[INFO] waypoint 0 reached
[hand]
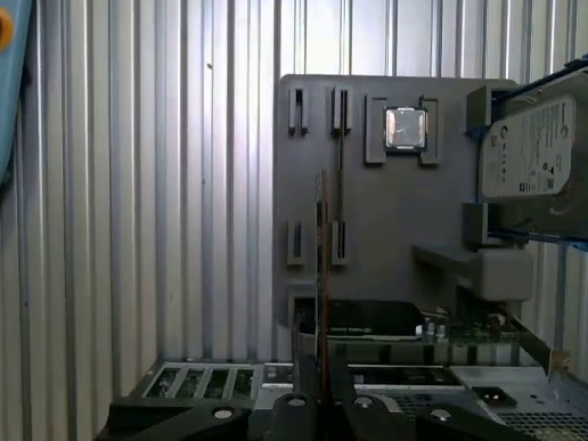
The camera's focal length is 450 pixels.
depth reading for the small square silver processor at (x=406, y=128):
14.6in
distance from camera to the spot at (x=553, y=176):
11.1in
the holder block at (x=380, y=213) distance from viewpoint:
15.1in
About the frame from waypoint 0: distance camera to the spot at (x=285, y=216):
15.0in
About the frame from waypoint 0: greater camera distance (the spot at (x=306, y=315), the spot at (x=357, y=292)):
The spot at (x=357, y=292)
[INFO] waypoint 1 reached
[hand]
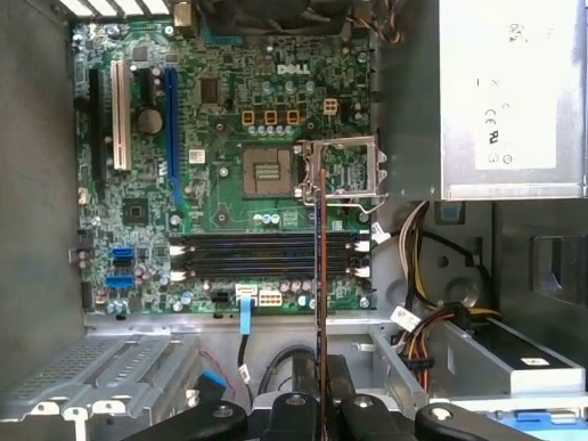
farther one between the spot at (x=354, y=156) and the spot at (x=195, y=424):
The spot at (x=354, y=156)
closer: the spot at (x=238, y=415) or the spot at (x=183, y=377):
The spot at (x=238, y=415)
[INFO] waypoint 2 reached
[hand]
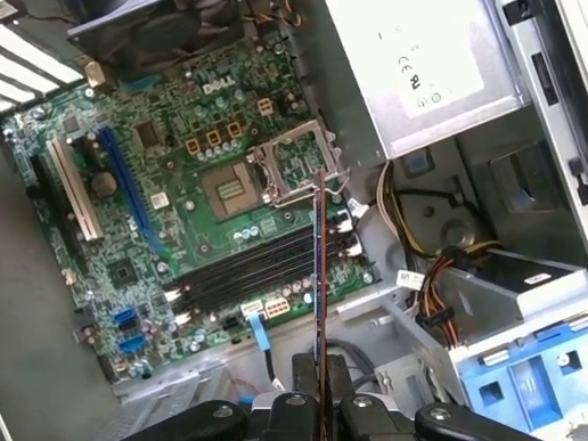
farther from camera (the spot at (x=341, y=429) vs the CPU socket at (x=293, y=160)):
The CPU socket at (x=293, y=160)
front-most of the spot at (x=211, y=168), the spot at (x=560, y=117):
The spot at (x=560, y=117)
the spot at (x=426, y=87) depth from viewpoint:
9.2in
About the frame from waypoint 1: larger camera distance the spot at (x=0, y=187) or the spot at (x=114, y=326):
The spot at (x=114, y=326)
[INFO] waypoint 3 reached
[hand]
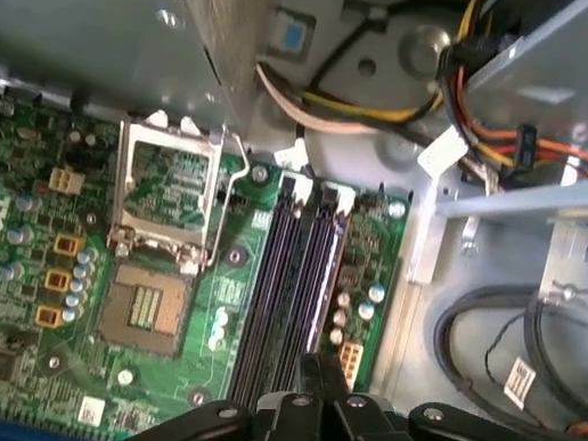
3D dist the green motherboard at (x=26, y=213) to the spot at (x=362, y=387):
7.6in
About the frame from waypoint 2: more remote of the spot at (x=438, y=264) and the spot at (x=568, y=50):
The spot at (x=438, y=264)
